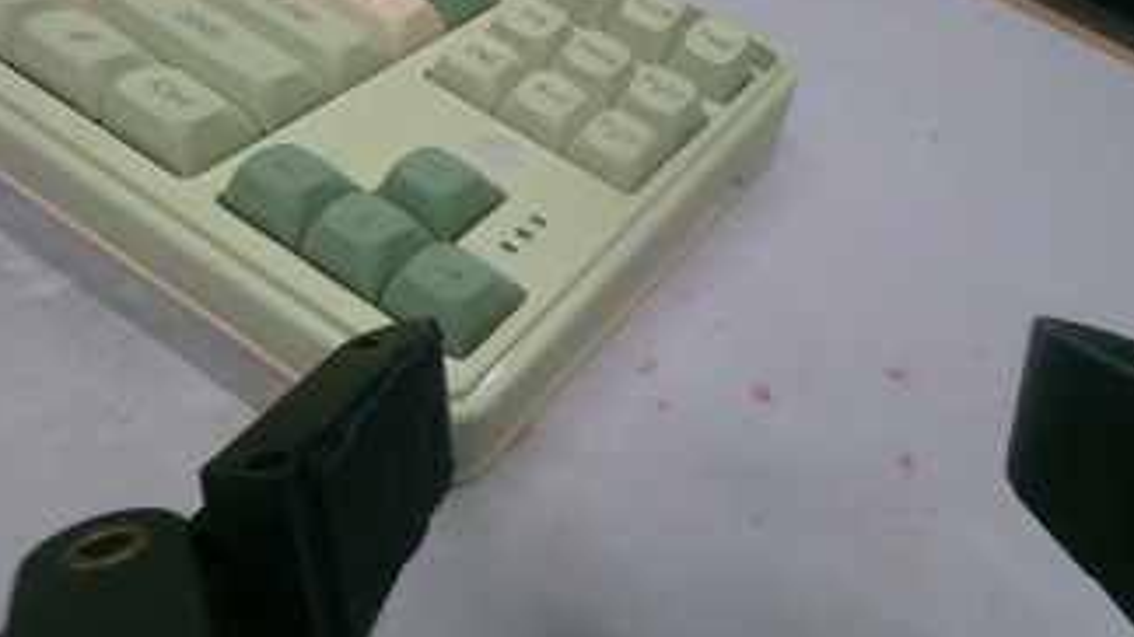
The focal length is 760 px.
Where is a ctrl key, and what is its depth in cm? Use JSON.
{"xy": [169, 117], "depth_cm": 14.1}
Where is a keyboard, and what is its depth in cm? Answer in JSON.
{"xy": [376, 120], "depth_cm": 16.4}
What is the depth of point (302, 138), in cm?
15.6
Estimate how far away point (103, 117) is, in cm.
14.6
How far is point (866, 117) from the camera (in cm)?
27.5
